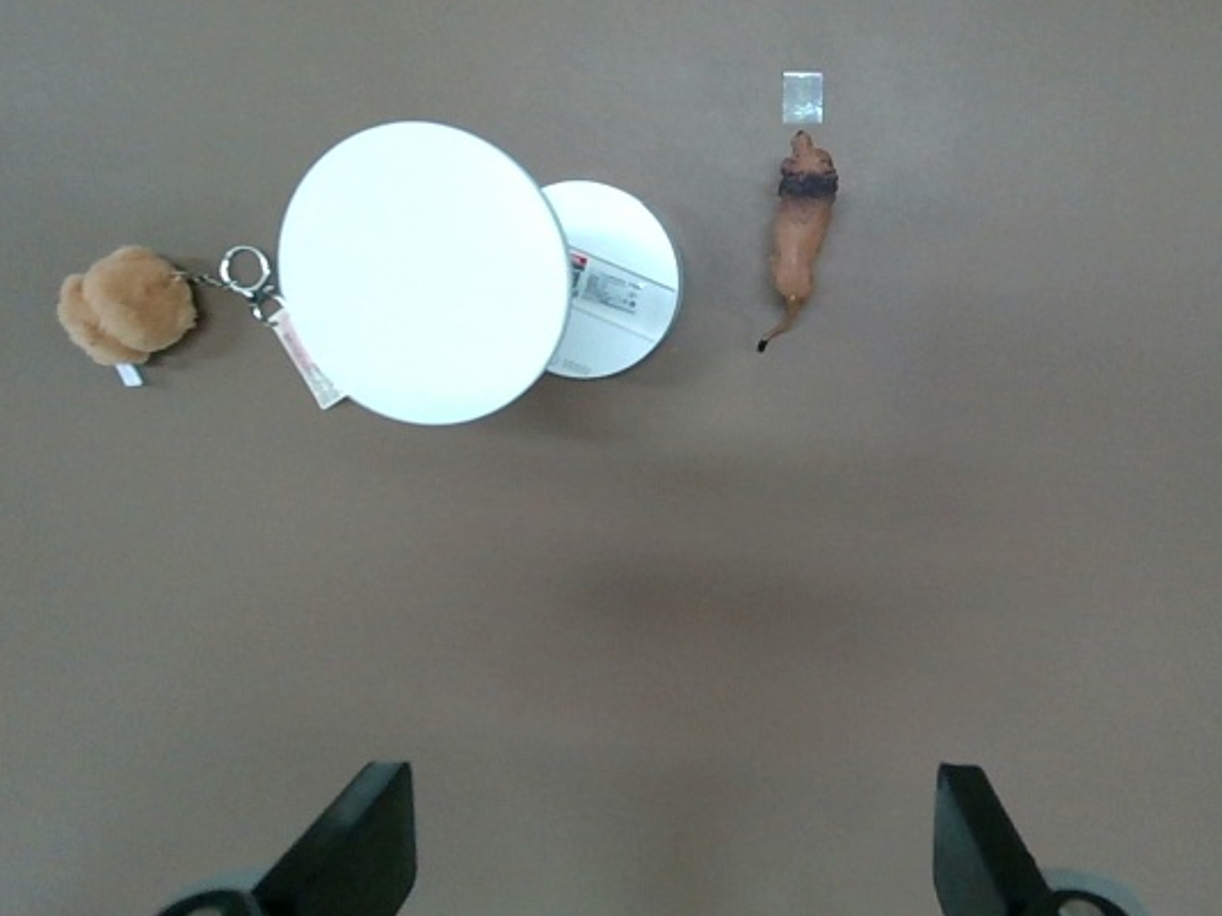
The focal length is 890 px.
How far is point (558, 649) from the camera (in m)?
0.61
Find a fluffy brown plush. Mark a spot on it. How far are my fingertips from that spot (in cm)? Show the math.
Where the fingertips would meet: at (677, 785), depth ≈ 16.4 cm
Fluffy brown plush: at (124, 309), depth ≈ 52.8 cm
Forward = object depth - fingertip depth = 52.8 - 16.4 = 36.4 cm
Right of the fingertips ≈ -35.6 cm
Down from the fingertips ≈ -14.7 cm
Straight-line distance = sqrt(forward^2 + right^2 + down^2) = sqrt(36.4^2 + (-35.6)^2 + (-14.7)^2) = 53.0 cm
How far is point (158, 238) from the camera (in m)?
0.56
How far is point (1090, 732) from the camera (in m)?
0.62
